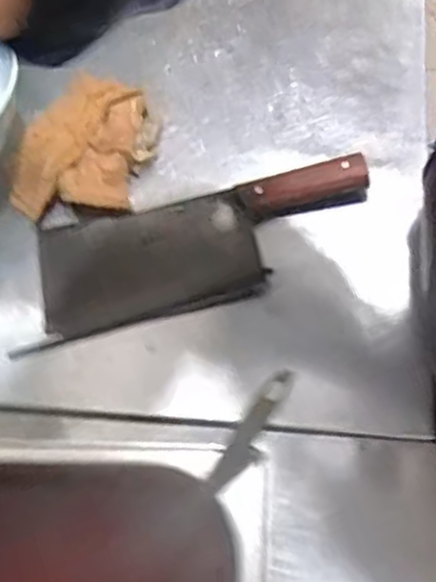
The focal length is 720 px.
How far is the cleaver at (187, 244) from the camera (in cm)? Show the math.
Opposite edges: (39, 278), (367, 194)
True size ≈ 27.9 cm
Size in the image = √((367 − 39)² + (278 − 194)²) = 339 px
Depth = focal length × true size ÷ size in the image = 720 × 27.9 ÷ 339 = 59.3 cm
